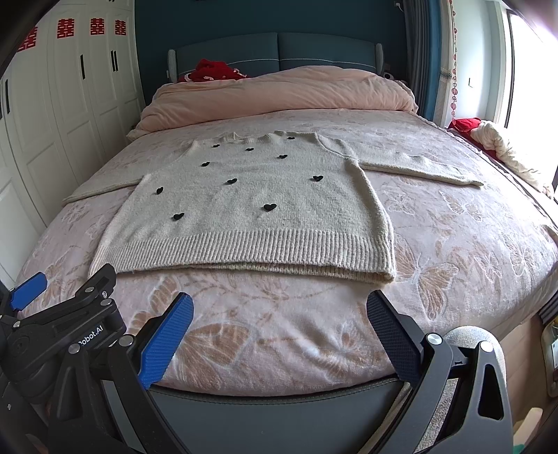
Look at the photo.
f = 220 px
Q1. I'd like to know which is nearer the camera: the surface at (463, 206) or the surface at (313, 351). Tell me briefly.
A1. Closer: the surface at (313, 351)

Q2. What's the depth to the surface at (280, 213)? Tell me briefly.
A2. It's roughly 333 mm from the lens.

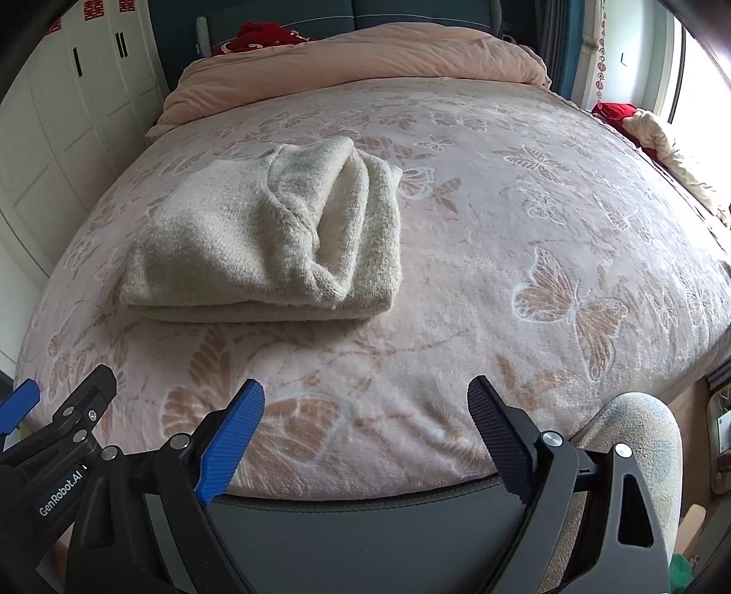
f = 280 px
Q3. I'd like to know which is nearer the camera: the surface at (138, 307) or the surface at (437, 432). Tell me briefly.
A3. Closer: the surface at (437, 432)

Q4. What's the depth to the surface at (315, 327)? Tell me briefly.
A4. It's roughly 265 mm from the lens.

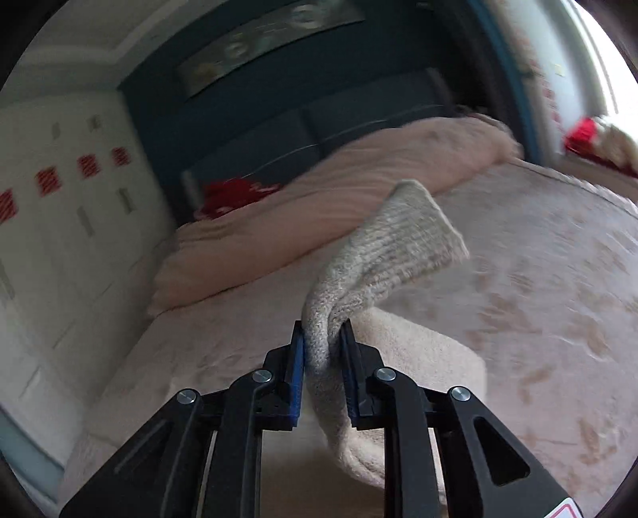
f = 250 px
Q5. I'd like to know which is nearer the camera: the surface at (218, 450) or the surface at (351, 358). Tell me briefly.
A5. Closer: the surface at (218, 450)

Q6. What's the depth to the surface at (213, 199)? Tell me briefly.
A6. It's roughly 1209 mm from the lens.

